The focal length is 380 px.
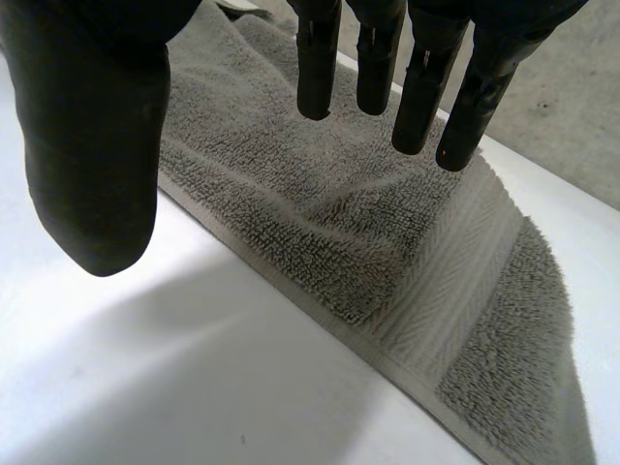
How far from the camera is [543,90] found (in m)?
0.57

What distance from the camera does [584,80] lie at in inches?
21.22

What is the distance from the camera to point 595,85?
1.750 feet

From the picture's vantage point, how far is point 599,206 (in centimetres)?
54.3

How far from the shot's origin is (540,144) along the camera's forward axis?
0.59 metres

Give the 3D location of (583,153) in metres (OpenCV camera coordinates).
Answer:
(0.413, -0.113, 0.563)

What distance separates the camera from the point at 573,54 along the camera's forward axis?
0.54 m

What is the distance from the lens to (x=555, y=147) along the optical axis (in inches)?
22.89

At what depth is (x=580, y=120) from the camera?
0.55 metres

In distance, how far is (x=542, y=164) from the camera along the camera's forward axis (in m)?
0.59
